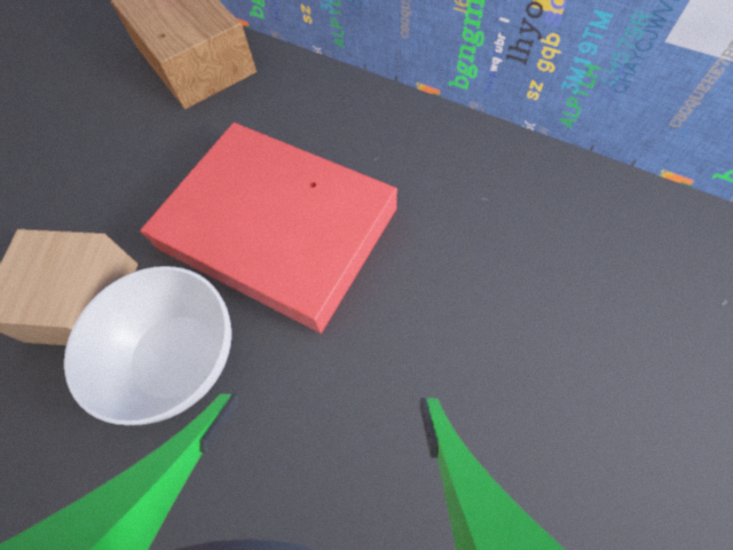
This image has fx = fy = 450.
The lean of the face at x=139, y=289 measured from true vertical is 21°.
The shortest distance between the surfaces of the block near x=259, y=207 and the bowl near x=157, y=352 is 1.2 cm.
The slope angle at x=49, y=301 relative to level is 0°.
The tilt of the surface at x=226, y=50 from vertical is 0°.
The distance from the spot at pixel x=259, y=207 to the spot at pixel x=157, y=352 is 10.2 cm.
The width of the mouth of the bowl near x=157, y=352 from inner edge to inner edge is 7.9 cm.
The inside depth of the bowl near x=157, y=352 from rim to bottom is 3.0 cm.
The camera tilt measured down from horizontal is 64°.
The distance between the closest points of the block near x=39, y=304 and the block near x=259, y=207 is 1.5 cm.
